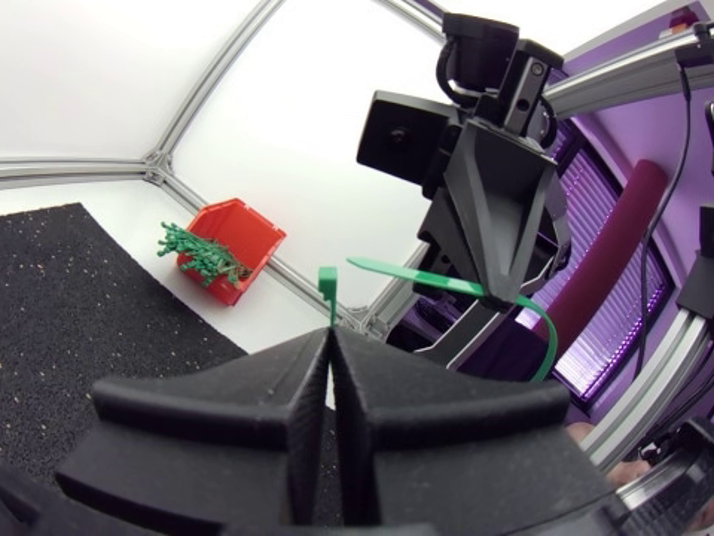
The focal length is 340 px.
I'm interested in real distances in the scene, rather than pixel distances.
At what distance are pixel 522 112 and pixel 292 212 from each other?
0.731m

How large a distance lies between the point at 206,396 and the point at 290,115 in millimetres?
831

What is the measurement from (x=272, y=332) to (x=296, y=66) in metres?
0.636

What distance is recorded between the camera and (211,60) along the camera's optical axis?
68.3cm

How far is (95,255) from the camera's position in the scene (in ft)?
1.250

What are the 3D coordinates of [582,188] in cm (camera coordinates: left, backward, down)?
(-197.0, -239.6, -63.9)

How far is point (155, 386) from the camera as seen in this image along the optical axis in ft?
0.131

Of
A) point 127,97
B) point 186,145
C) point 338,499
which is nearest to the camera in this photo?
point 338,499

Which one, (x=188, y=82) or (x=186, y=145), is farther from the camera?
(x=186, y=145)

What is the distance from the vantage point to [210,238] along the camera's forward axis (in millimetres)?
660

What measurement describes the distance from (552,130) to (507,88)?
12.6 cm

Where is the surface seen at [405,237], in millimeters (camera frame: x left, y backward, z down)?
(-122, -840, -76)

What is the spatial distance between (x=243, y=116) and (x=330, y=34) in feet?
1.024

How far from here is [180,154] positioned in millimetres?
776

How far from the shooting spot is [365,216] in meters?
0.826

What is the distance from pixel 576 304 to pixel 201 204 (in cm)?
239.7

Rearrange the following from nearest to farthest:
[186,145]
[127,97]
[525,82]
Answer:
1. [525,82]
2. [127,97]
3. [186,145]

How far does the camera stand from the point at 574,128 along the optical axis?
2.196 m

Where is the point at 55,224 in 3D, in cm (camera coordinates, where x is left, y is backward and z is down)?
(44.1, -34.6, -5.5)

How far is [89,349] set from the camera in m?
0.269

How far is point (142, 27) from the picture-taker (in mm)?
407

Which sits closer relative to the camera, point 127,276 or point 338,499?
point 338,499
